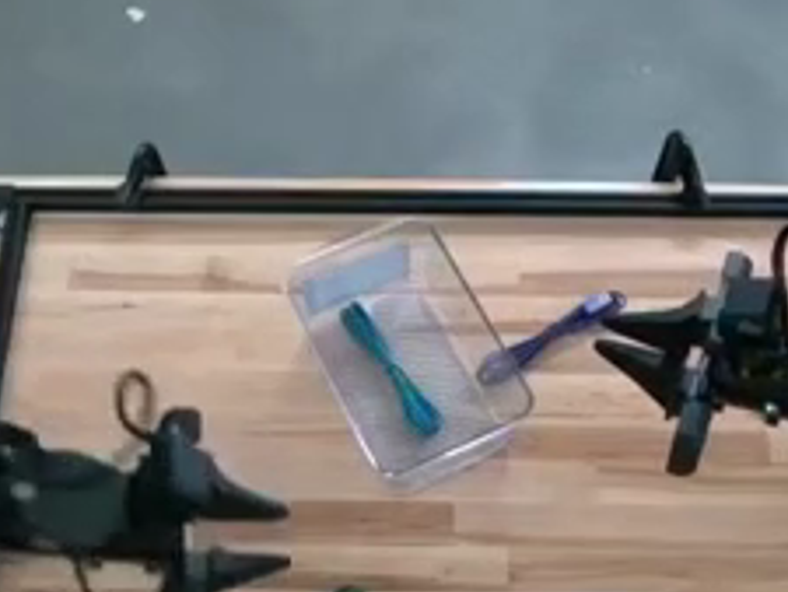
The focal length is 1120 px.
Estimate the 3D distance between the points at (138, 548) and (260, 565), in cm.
9.2
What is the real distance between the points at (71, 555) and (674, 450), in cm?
42.8
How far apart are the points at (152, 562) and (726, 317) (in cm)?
44.0
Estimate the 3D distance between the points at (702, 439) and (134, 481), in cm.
39.8
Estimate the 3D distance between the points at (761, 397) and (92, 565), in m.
0.498
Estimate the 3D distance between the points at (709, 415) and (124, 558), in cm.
42.4
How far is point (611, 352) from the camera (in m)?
0.852
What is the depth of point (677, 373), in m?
0.804
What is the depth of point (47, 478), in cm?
69.2
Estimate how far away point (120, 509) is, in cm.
77.8
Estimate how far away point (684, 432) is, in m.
0.774
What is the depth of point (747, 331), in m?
0.758
